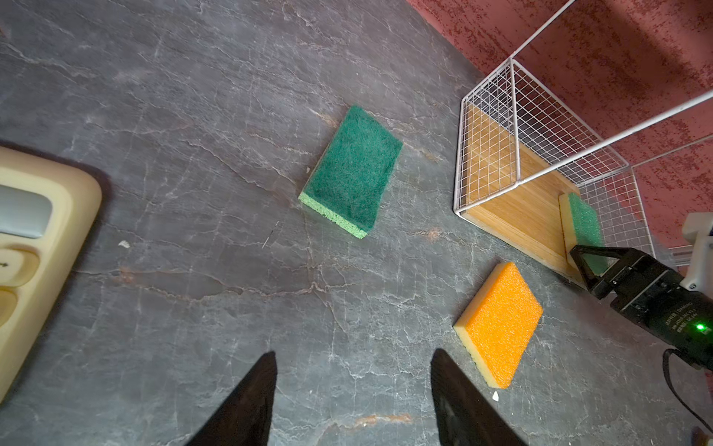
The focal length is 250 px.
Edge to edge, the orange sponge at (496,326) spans 7.7 cm.
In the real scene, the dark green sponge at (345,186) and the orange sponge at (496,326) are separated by 20.7 cm, point to point.
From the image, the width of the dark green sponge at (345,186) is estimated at 6.6 cm.
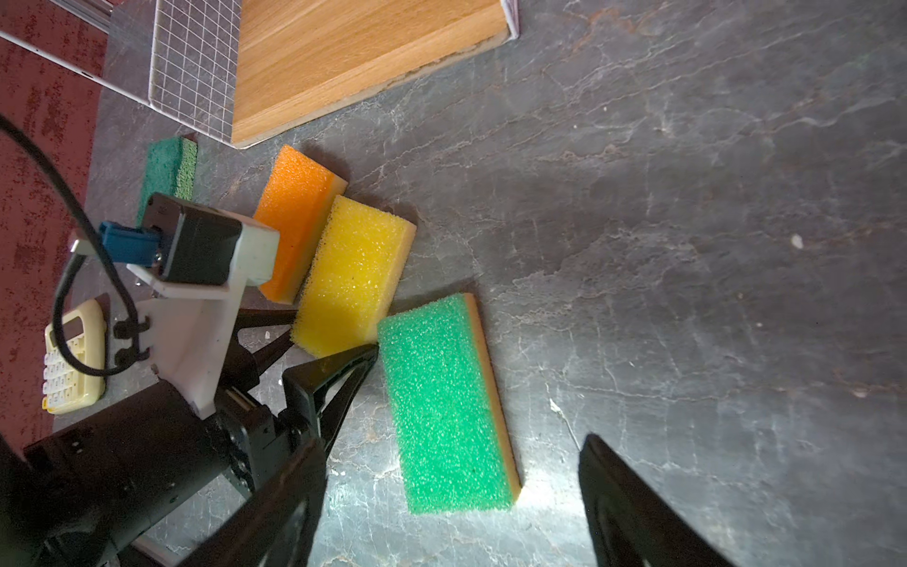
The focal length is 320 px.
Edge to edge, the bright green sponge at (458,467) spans 7.0 cm.
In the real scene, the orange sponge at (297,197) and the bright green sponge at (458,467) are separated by 22.9 cm, point to point.
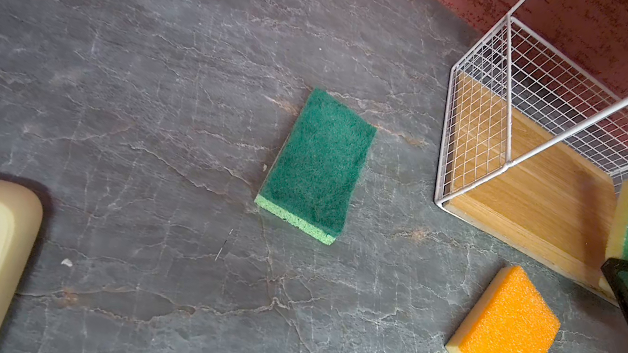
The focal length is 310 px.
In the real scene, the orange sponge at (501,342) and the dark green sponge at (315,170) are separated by 21.1 cm, point to point.
